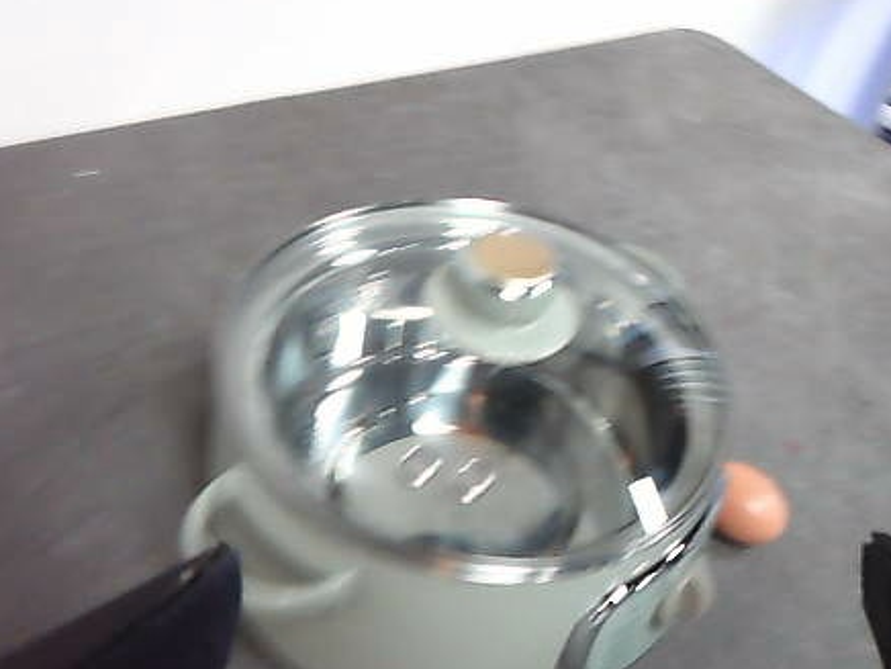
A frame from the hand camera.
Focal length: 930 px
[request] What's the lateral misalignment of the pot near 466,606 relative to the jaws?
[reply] Left 3.3 centimeters
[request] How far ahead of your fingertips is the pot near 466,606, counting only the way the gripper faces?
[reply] 18.8 centimeters
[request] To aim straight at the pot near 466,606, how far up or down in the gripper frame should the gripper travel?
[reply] Down 13.4 centimeters
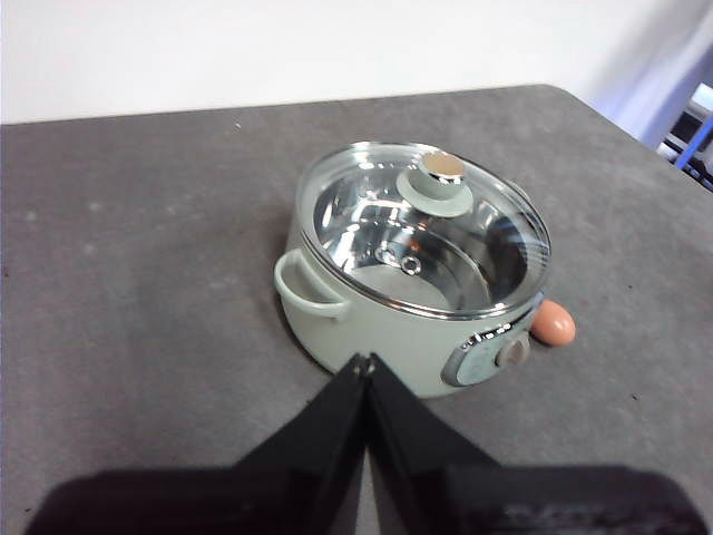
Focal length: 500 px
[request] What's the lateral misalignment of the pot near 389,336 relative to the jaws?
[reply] Right 1.9 centimeters
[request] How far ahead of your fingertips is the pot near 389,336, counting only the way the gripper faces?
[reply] 23.5 centimeters
